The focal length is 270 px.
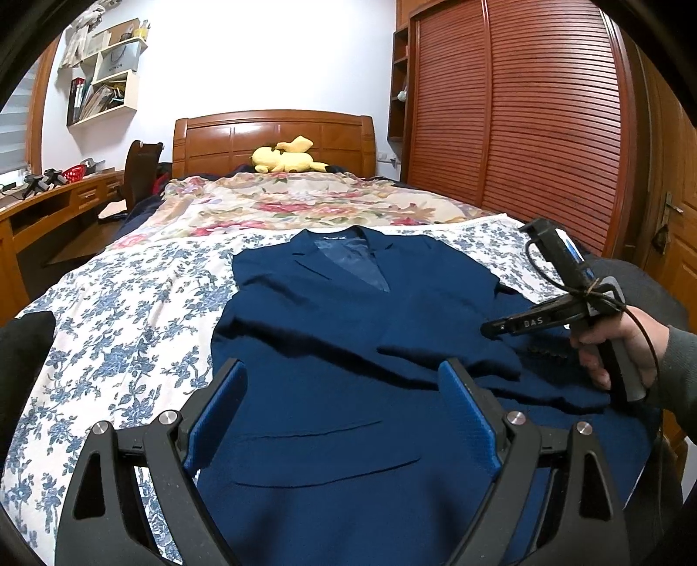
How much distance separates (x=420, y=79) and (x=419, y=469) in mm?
1850

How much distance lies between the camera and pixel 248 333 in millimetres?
266

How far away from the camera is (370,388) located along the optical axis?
21.5 cm

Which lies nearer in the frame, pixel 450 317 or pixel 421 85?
pixel 450 317

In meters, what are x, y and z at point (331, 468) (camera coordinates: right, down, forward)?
(-0.006, 0.113, 0.147)

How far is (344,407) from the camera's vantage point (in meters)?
0.20

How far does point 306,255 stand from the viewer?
19.07 inches

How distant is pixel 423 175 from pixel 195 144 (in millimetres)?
1408

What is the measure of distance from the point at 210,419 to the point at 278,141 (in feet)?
5.82

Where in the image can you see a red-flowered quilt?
[279, 209]

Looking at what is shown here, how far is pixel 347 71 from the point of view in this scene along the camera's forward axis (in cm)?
145.4

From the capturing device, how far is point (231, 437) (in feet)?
0.53

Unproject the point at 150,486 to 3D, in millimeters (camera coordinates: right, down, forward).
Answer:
(-127, 130, 110)

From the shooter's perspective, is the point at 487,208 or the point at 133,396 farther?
the point at 487,208

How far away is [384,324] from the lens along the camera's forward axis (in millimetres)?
292

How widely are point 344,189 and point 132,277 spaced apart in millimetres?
1143

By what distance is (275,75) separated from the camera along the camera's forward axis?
1331 mm

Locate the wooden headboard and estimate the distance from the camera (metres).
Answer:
(274, 139), 1.473 metres

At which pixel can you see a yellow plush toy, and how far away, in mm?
[285, 158], 1410 mm

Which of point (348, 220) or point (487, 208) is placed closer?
point (348, 220)
